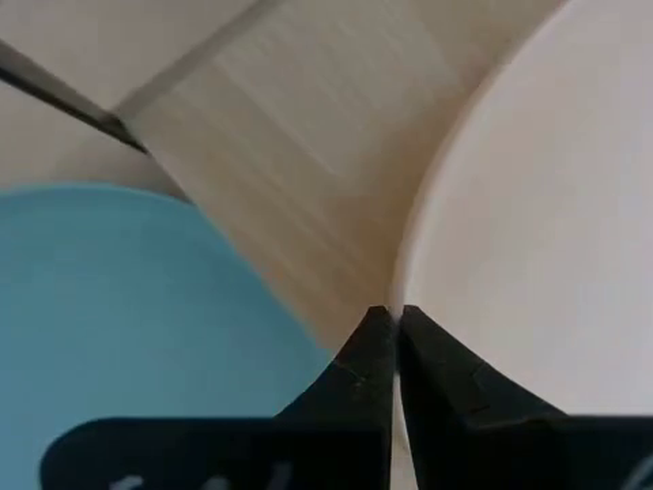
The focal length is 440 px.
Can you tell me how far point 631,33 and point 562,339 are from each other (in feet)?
0.29

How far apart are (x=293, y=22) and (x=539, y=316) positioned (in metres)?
0.11

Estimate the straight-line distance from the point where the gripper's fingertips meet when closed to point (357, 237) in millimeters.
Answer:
34

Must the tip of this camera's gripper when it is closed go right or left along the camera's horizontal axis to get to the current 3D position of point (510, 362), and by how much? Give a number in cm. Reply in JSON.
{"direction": "right", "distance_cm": 3.6}

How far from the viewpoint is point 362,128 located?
13.0 centimetres

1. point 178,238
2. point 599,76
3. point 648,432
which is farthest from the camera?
point 178,238

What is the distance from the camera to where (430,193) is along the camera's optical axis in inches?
4.56

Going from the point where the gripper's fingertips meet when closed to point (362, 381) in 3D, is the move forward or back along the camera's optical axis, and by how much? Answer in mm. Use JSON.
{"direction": "back", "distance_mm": 41}

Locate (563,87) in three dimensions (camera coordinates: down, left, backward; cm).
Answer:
(-4.3, -6.6, -11.7)

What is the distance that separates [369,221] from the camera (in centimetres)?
13.3

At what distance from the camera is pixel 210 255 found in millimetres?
158

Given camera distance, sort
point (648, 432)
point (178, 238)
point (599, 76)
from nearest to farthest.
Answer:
point (648, 432) < point (599, 76) < point (178, 238)

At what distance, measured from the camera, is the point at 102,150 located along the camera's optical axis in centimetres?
15.0

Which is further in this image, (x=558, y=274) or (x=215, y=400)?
(x=215, y=400)

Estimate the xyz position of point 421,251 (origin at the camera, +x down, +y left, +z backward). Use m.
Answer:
(0.002, -0.025, -0.116)

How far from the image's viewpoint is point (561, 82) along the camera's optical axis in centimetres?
11.6

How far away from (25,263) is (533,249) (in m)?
0.16

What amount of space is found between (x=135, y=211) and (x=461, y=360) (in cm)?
12.1

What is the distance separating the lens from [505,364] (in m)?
0.12

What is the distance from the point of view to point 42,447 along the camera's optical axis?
6.35 inches

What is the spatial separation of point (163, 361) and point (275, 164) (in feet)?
0.29

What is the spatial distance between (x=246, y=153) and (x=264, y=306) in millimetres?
62

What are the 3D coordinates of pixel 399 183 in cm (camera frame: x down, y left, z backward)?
(-1.9, -2.2, -13.3)

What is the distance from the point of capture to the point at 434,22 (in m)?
0.13

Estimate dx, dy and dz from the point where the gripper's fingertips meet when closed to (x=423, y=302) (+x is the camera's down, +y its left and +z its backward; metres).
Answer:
(-0.004, -0.008, -0.009)

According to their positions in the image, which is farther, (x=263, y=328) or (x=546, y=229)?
(x=263, y=328)

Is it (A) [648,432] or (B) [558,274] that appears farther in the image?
(B) [558,274]
